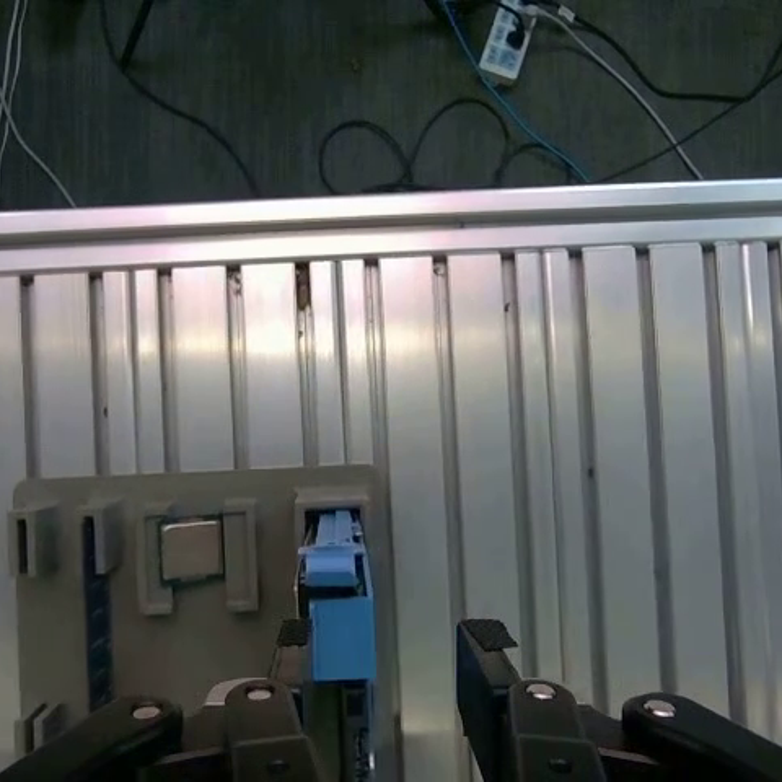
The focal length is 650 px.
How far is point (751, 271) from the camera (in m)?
0.38
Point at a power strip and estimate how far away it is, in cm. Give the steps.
Position in the image: (504, 57)
Edges: (488, 34), (529, 47)
Span in the image = sqrt((529 - 488)^2 + (47 - 34)^2) = 43 px
Physical span: about 8.1 cm
Depth = focal length * physical span / span in the image = 650 * 8.1 / 43 = 122.4 cm
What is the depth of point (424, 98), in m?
1.24
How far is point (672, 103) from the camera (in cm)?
124.9
